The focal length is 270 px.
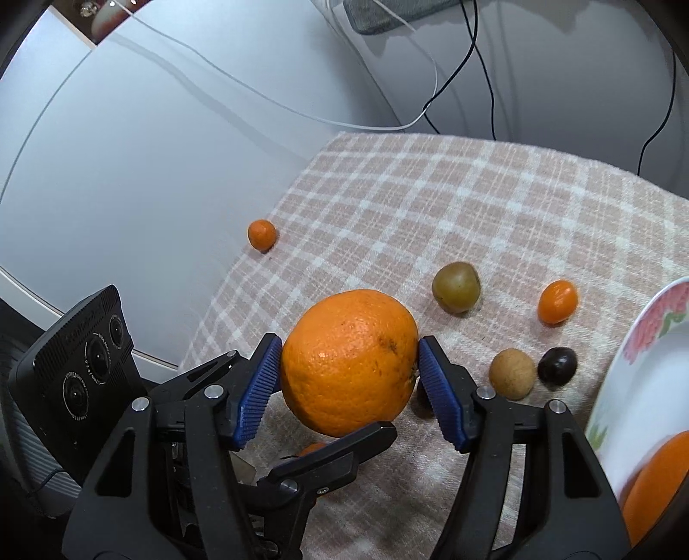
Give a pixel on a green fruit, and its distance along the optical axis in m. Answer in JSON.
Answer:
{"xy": [455, 287], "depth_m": 0.151}

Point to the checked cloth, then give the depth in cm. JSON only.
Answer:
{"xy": [452, 207], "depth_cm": 20.8}

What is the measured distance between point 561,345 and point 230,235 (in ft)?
1.300

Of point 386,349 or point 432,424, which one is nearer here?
point 386,349

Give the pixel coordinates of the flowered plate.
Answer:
(646, 345)

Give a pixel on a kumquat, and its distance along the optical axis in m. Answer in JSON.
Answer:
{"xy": [557, 300], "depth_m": 0.116}

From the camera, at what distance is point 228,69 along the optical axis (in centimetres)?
25.8

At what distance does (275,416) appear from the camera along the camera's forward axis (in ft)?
0.653

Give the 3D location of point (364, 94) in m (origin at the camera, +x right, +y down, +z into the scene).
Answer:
(0.032, -0.330, 0.413)

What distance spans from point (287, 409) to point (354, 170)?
0.898ft

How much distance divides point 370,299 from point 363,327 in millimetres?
17

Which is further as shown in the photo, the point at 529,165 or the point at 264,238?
the point at 264,238

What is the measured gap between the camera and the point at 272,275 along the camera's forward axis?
298 mm

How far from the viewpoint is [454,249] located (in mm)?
192

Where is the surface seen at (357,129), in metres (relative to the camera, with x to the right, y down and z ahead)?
(0.020, -0.262, 0.438)

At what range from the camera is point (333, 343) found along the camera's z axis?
0.095m

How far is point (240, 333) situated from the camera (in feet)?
0.906

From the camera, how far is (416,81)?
1.177ft

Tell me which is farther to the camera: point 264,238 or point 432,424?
point 264,238

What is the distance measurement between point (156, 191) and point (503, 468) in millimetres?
391

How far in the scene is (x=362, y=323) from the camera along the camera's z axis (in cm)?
9.9
